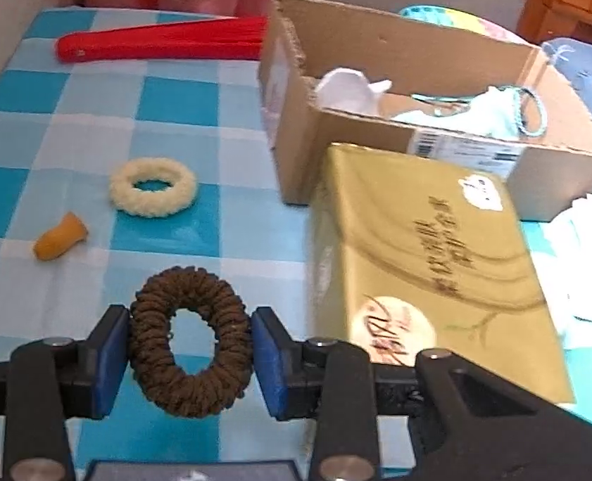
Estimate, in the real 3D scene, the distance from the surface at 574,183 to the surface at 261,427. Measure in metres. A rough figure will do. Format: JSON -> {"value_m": 0.25}
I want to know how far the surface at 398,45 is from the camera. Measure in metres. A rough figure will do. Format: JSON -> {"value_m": 0.37}
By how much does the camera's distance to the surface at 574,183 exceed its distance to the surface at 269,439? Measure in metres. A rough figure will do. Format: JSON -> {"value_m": 0.11}
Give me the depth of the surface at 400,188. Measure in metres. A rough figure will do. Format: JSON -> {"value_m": 0.23}
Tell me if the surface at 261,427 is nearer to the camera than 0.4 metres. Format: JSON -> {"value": true}
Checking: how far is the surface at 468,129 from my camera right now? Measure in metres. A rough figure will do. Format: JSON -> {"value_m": 0.34}
